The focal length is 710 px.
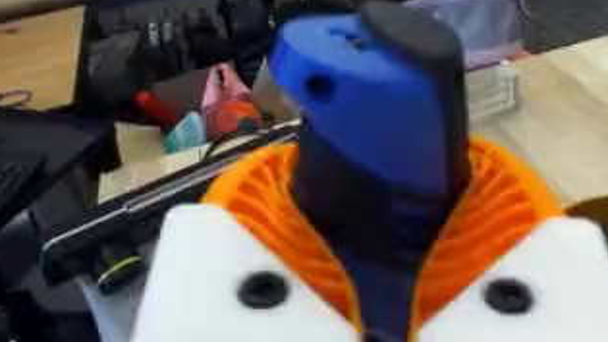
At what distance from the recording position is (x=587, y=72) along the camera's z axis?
0.92 m

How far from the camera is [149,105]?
117.4cm

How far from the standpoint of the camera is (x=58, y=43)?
1624 millimetres

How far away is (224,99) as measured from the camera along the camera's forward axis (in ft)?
3.50

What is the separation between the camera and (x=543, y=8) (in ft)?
10.07

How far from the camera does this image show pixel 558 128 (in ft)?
2.72

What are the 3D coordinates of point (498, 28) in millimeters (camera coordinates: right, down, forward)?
(243, -178, 853)

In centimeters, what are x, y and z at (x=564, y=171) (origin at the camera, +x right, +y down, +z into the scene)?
(28.7, 0.1, 75.9)

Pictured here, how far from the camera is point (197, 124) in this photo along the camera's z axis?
3.423ft

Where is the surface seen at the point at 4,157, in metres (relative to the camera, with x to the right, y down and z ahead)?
(-0.377, -0.020, 0.938)

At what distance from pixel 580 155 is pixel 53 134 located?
66.7cm

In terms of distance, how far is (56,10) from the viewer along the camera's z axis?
6.213 feet

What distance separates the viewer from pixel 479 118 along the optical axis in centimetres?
87.1
